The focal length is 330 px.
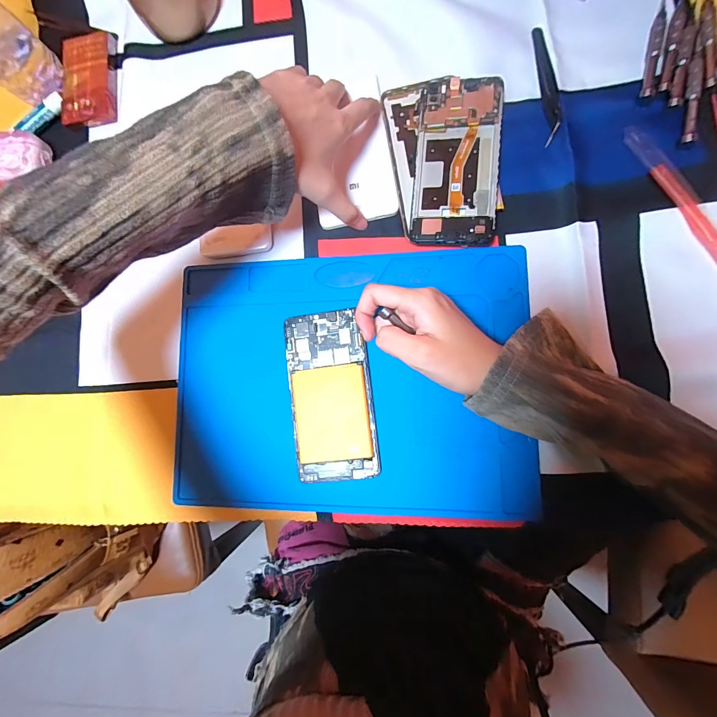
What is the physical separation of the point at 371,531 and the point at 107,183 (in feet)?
1.50

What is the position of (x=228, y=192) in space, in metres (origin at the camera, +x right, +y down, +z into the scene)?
(-0.085, -0.109, 0.215)

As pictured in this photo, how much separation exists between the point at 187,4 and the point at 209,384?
0.39 metres

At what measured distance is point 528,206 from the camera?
0.29 meters

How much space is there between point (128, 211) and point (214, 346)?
0.501 feet

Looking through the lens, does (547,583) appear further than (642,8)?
Yes

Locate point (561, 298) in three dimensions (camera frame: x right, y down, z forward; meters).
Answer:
(0.171, -0.051, 0.277)

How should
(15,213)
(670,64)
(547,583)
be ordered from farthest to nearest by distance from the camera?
(547,583) > (670,64) > (15,213)

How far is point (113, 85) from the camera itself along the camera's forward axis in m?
0.36

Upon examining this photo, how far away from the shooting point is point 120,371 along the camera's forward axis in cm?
33.1

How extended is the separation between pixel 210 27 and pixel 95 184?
32.5 cm

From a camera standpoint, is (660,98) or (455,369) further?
(660,98)

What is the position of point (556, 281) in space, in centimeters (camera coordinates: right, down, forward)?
(16.8, -6.5, 27.9)

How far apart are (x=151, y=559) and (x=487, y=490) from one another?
64.6 cm

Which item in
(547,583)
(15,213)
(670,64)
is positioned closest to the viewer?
(15,213)

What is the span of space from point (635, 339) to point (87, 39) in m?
0.63

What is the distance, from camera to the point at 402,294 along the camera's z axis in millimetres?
235

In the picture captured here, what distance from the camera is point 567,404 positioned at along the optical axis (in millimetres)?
218

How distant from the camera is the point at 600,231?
0.897 feet

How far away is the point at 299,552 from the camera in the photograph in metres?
0.44

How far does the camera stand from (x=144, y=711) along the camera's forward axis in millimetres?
1117

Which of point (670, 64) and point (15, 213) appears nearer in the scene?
point (15, 213)

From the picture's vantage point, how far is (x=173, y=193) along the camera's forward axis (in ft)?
0.63
